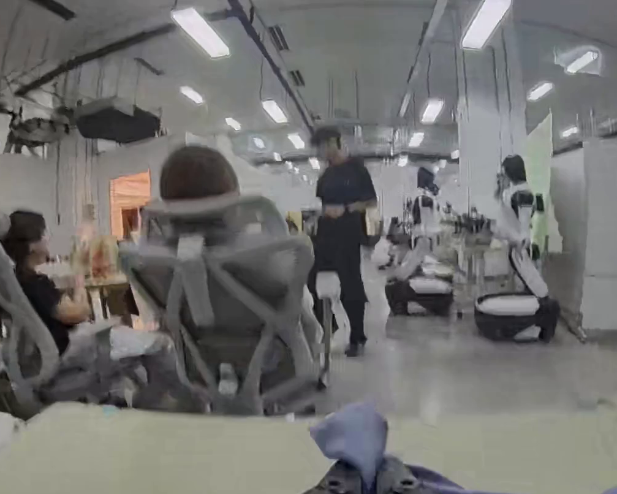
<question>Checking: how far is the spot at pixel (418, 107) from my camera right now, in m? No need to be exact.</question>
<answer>The depth is 6.47 m.</answer>
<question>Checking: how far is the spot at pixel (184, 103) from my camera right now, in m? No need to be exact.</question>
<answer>The depth is 6.62 m.</answer>
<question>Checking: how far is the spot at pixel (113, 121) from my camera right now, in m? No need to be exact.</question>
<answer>The depth is 5.58 m.</answer>
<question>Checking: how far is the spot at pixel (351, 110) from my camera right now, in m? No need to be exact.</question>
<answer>The depth is 6.95 m.</answer>
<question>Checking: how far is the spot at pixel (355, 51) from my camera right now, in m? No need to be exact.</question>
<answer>The depth is 5.97 m.</answer>
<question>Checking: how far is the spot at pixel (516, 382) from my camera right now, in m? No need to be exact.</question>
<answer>The depth is 1.75 m.</answer>
